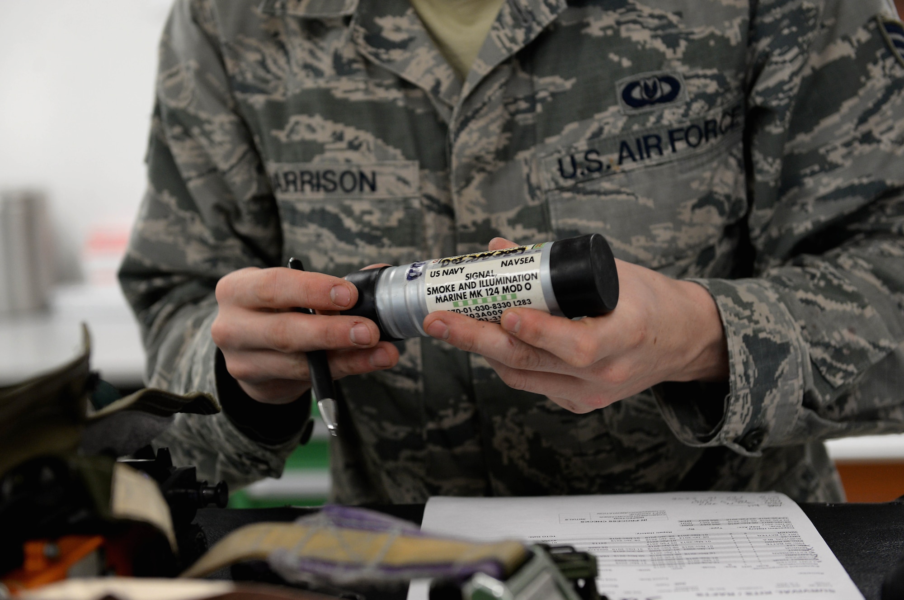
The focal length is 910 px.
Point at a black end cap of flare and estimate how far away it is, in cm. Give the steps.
Position in the image: (584, 276)
Edge pixels: (576, 238), (592, 315)
Size in the image = √((592 − 576)² + (315 − 238)²) = 79 px
Physical size ≈ 3.9 cm
Distance from the camera = focal length × physical size ÷ size in the image = 910 × 3.9 ÷ 79 = 44.9 cm
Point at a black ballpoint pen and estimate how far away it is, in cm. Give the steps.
Position in the image: (319, 372)
Edge pixels: (294, 258), (333, 434)
Size in the image = √((333 − 294)² + (434 − 258)²) = 180 px
Physical size ≈ 10.5 cm
Distance from the camera = focal length × physical size ÷ size in the image = 910 × 10.5 ÷ 180 = 53.1 cm
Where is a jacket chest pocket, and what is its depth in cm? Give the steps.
Position in the image: (653, 190)
Edge pixels: (547, 202), (744, 179)
Size in the image = √((744 − 547)² + (202 − 179)²) = 198 px
Physical size ≈ 14.1 cm
Distance from the camera = focal length × physical size ÷ size in the image = 910 × 14.1 ÷ 198 = 64.8 cm
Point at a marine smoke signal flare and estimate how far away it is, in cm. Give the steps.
Position in the image: (491, 285)
Edge pixels: (344, 312), (613, 271)
Size in the image = √((613 − 344)² + (312 − 271)²) = 272 px
Physical size ≈ 13.9 cm
Distance from the camera = focal length × physical size ÷ size in the image = 910 × 13.9 ÷ 272 = 46.5 cm
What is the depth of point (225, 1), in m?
0.678
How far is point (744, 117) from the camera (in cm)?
65.8
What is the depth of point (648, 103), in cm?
63.8
